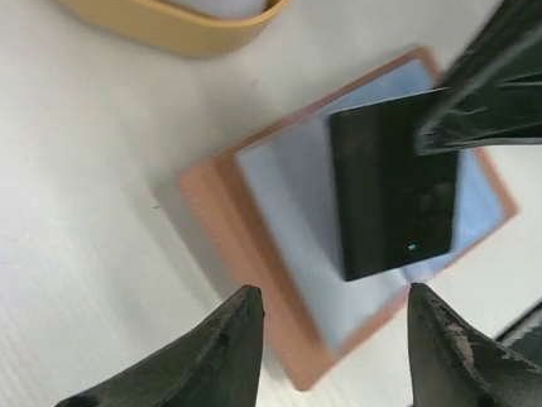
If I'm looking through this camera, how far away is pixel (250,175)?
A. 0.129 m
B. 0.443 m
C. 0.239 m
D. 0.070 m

C

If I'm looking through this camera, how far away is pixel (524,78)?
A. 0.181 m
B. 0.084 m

A

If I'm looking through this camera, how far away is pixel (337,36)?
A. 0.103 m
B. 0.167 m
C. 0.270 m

C

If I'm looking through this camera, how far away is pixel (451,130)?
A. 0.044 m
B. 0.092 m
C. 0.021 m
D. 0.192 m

D

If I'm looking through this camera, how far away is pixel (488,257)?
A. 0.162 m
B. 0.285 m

B

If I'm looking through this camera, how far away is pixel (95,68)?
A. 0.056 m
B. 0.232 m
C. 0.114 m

B

